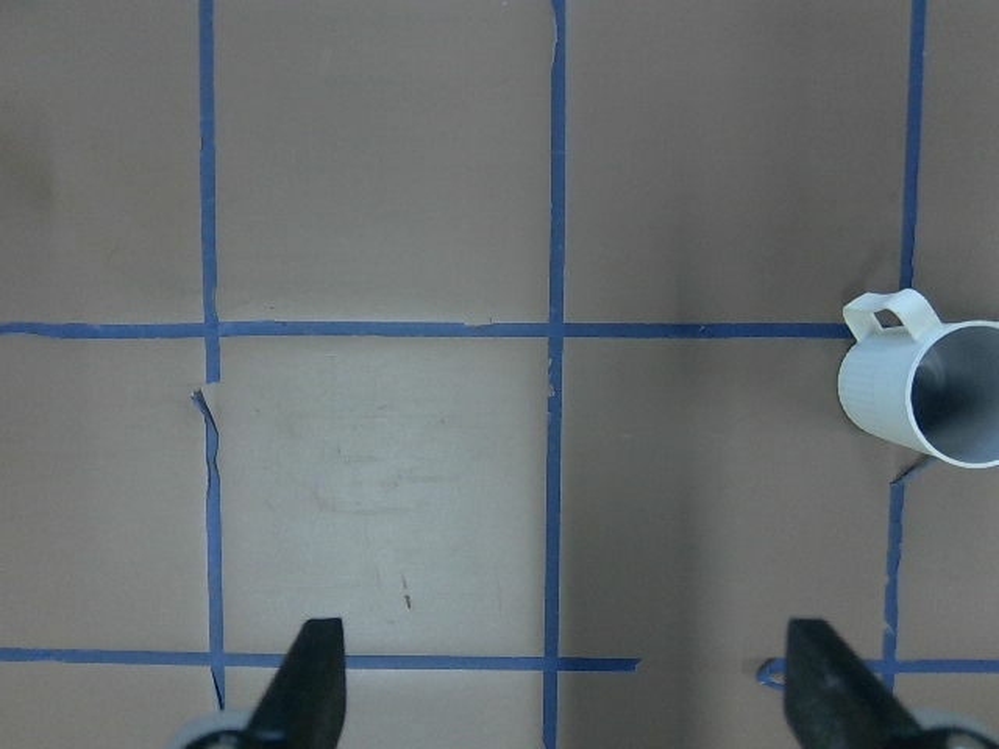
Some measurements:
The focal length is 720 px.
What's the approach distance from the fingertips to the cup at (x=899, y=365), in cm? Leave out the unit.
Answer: 26.9
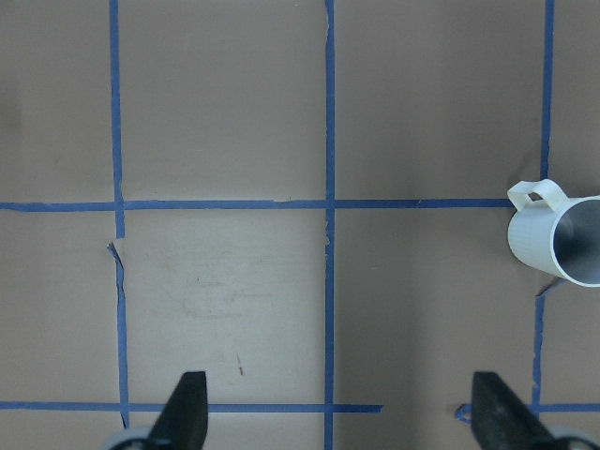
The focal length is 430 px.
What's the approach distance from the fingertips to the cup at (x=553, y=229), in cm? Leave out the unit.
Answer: 24.1
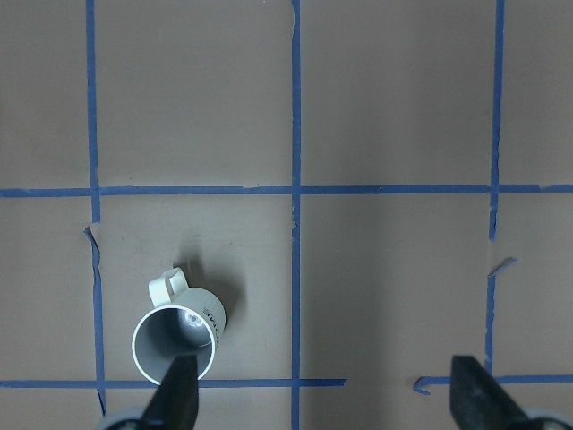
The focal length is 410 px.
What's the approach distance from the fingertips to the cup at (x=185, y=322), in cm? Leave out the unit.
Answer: 33.5
